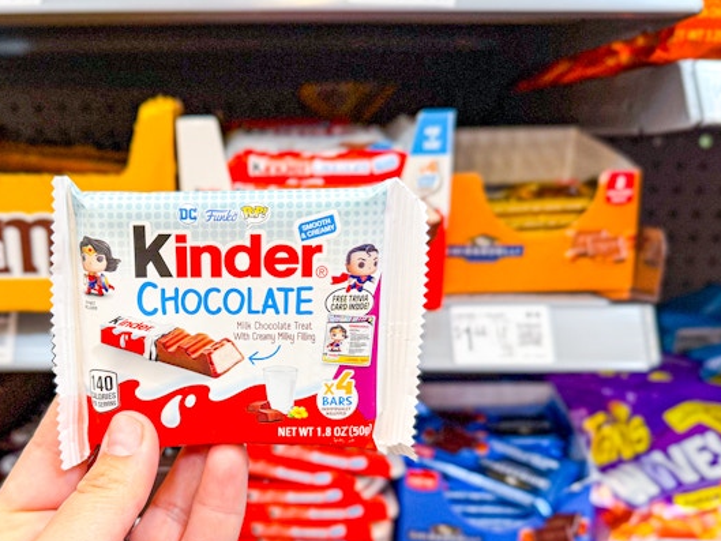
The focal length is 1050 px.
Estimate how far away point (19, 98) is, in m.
0.912
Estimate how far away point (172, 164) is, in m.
0.649
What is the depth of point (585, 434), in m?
0.762
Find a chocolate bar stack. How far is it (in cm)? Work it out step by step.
Position in the image: (318, 511)
Endpoints: (243, 525), (395, 499)
Size in the image = √((395 - 243)² + (525 - 499)²) = 154 px
Actual size ≈ 11.0 cm
Depth = focal length · actual size / size in the image = 1050 · 11.0 / 154 = 75.0 cm
